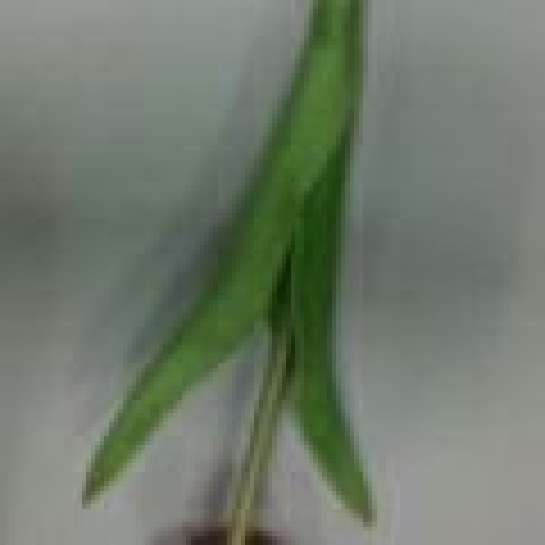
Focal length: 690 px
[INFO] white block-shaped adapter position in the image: Not found
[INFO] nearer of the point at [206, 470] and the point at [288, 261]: The point at [288, 261]
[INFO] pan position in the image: Can't see any pan
